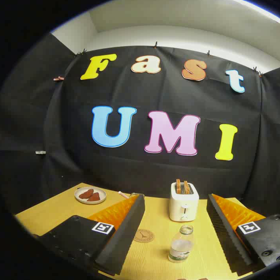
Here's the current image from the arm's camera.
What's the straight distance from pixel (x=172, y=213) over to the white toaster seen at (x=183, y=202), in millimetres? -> 100 millimetres
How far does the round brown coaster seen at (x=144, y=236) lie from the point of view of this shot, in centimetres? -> 38.6 centimetres
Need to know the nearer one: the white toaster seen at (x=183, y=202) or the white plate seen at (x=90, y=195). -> the white toaster
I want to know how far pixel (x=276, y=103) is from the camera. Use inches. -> 23.6 inches
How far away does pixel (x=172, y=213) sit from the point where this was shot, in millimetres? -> 487 millimetres
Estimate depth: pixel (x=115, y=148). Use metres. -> 0.878 metres
